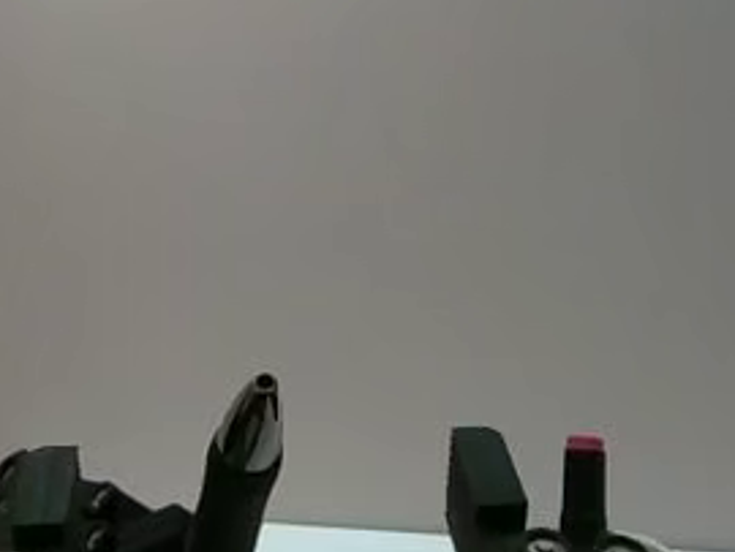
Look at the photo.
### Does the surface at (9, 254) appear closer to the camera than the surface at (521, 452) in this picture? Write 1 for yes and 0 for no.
0

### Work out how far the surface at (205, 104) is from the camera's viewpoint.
The surface at (205, 104) has a depth from the camera of 71.0 cm.

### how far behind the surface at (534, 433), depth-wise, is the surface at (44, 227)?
The front-to-back separation from the surface at (534, 433) back to the surface at (44, 227) is 17.0 cm.

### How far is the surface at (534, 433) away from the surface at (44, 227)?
Taking depth into account, the surface at (534, 433) and the surface at (44, 227) are 41.1 cm apart.

